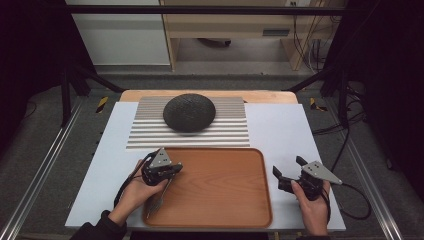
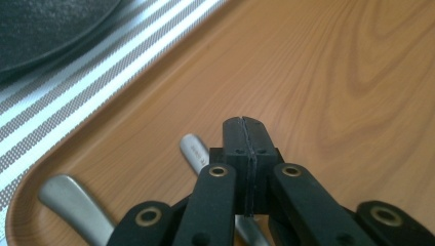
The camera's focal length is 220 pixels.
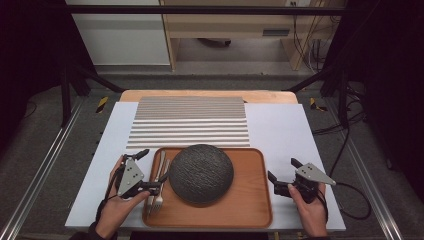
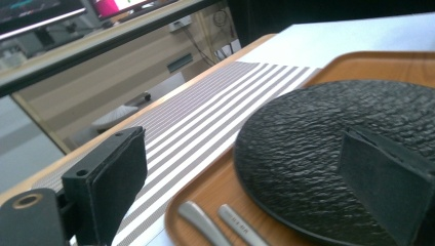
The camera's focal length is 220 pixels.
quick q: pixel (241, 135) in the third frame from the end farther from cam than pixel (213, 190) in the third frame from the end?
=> Yes.
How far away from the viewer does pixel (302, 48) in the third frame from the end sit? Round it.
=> Maybe 17 centimetres.
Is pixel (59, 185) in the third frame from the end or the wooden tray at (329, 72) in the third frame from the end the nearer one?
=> Pixel (59, 185) in the third frame from the end.
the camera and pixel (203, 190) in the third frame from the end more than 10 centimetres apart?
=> No.
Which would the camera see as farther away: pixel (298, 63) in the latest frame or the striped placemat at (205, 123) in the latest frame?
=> Pixel (298, 63) in the latest frame is deeper.
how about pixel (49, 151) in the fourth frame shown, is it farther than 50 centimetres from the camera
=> Yes.
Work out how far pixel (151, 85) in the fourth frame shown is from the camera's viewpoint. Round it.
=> About 150 centimetres from the camera.
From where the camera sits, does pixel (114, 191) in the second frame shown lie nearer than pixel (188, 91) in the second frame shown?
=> Yes.
